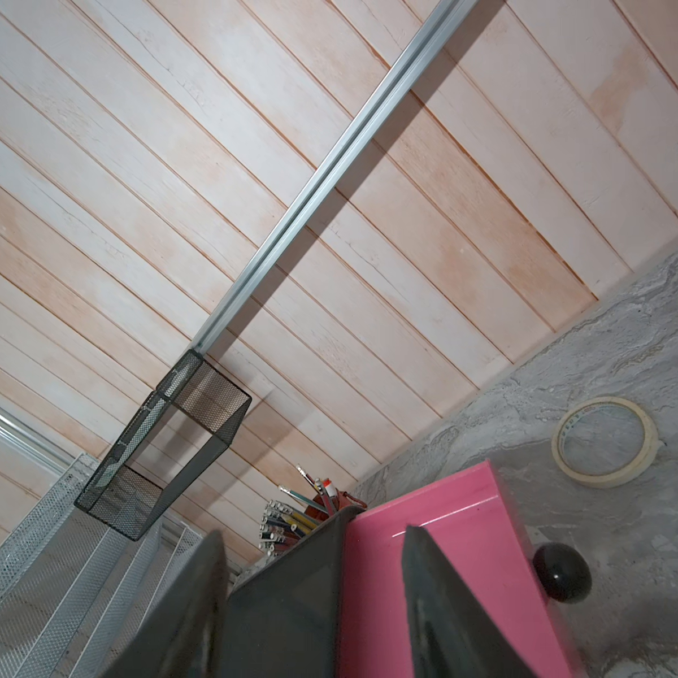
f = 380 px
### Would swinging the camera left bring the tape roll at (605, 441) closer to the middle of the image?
no

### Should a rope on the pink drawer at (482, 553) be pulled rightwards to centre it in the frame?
no

